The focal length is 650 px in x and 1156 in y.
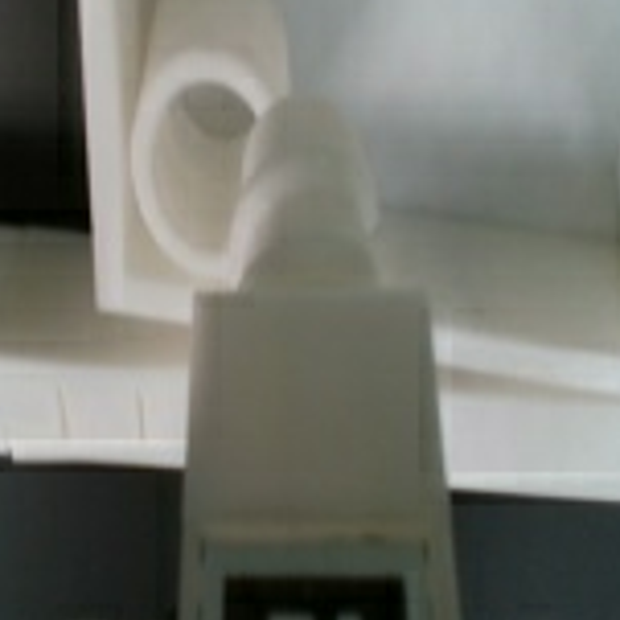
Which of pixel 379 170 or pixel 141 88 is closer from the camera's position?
pixel 141 88

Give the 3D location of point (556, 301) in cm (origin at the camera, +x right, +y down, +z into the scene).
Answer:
(6.1, -0.1, 16.6)

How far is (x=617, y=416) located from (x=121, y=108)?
125 millimetres

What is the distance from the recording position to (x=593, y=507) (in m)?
0.225

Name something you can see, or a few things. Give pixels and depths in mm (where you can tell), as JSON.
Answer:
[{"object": "round white socket", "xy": [203, 133], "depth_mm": 156}, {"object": "leg", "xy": [310, 461]}]

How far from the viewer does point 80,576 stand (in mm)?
238

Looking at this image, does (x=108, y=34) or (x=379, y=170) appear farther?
(x=379, y=170)

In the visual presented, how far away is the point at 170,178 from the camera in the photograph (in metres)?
0.143

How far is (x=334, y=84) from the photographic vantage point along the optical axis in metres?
0.159

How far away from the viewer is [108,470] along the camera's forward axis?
0.215m

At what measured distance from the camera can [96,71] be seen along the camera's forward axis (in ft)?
0.414

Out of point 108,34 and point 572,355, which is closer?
point 108,34

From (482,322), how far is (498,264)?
1.4 centimetres

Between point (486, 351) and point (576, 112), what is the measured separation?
4.0 cm

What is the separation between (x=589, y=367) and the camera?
0.161m

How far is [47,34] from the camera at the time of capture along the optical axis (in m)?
0.153

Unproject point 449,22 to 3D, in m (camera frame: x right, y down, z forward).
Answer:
(0.032, -0.038, 0.155)

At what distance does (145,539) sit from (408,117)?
0.426 ft
